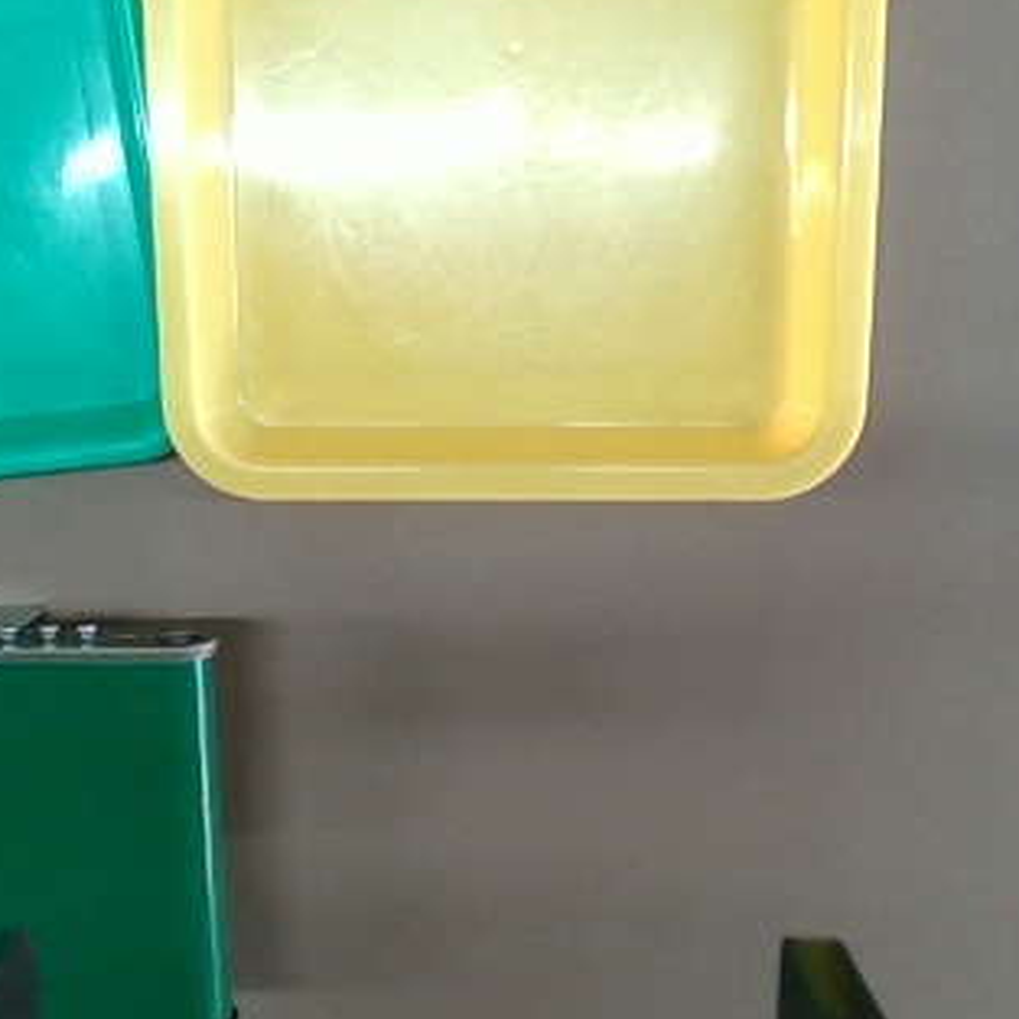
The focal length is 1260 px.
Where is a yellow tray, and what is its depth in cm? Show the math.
Location: (516, 1)
Edges: (154, 110), (877, 110)
Size in pixels = 877 - 154 = 723 px
Real size ≈ 26.1 cm
Distance = focal length × real size / size in pixels = 1260 × 26.1 / 723 = 45.5 cm
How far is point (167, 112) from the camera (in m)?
0.46
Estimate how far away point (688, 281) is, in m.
0.49
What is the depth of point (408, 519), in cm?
50.9
